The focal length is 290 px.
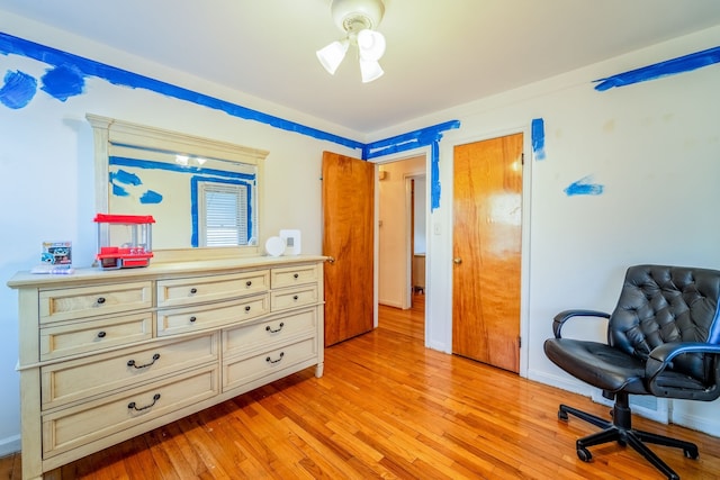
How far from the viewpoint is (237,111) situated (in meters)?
2.49

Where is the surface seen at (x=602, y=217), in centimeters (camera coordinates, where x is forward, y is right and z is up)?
(207, 171, 16)

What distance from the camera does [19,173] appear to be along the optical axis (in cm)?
163

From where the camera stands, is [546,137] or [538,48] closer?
[538,48]

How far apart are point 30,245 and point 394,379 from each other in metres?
2.53

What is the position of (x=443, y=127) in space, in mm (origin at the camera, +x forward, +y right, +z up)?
(2881, 823, 1105)

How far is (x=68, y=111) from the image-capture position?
1769mm

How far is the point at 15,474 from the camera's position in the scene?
4.79 ft

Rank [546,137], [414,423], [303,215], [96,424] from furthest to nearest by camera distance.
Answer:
[303,215]
[546,137]
[414,423]
[96,424]

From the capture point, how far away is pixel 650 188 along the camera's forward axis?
191 centimetres

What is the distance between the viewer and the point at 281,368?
219 cm

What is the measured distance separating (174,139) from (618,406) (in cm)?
325

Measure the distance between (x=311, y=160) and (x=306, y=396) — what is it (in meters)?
2.17

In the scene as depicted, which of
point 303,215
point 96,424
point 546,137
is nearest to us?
point 96,424

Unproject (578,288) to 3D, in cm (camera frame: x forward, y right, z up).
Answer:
(218, 163, -36)

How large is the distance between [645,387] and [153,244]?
293 centimetres

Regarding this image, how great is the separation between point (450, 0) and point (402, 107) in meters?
1.33

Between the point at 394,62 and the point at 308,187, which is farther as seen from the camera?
the point at 308,187

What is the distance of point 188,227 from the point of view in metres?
2.18

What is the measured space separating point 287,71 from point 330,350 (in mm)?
2528

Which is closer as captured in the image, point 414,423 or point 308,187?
point 414,423

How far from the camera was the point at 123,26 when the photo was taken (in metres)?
1.69

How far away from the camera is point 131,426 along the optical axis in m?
1.54
